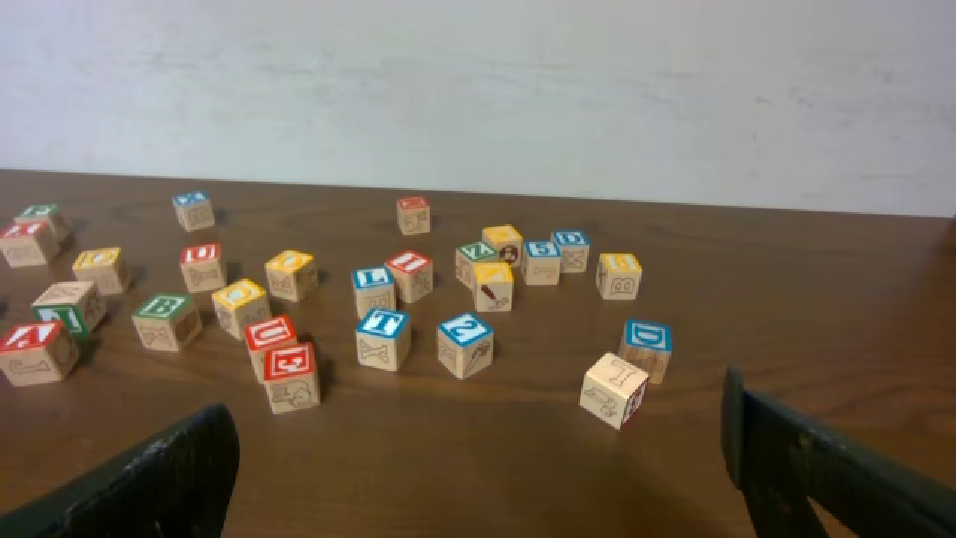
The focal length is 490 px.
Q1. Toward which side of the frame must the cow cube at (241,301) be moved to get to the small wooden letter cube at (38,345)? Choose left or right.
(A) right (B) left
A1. B

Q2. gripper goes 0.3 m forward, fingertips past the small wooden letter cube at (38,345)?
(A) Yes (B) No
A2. A

